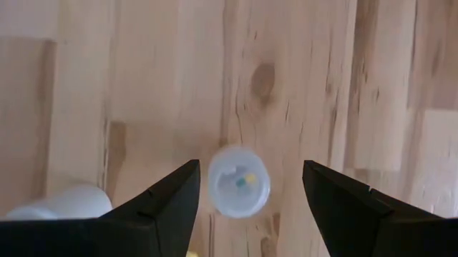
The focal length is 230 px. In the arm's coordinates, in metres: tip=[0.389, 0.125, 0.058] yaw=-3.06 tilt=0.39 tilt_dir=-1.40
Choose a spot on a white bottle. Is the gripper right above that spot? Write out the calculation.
White bottle: at (239, 179)
Spot straight below the gripper: (254, 167)
Gap right in the picture ~ -0.007 m
Gap up in the picture ~ -0.005 m
Picture right, in the arm's axes = (cos(yaw), sin(yaw)) = (cos(-3.06), sin(-3.06)) = (-0.997, -0.082)
Picture up, in the arm's axes = (-sin(yaw), cos(yaw)) = (0.082, -0.997)
Move = gap right * picture right + gap up * picture up = -0.007 * (-0.997, -0.082) + (-0.005) * (0.082, -0.997) = (0.007, 0.006) m
Target = tip + move = (0.389, 0.125) + (0.007, 0.006) = (0.396, 0.131) m
Length of the move = sqrt(0.007**2 + 0.006**2) = 0.009 m
Lined up (within 0.02 m)? 0.009 < 0.02, so yes
